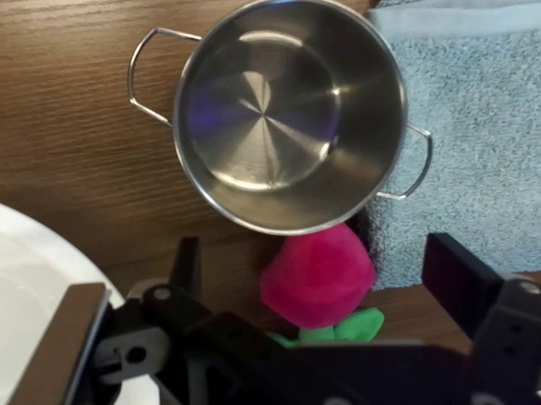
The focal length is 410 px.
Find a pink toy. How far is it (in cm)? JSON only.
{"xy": [320, 275], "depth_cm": 21.5}
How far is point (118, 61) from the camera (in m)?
0.220
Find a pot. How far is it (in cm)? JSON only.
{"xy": [276, 113], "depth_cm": 22.8}
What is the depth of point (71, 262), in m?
0.172
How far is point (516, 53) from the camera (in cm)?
21.1
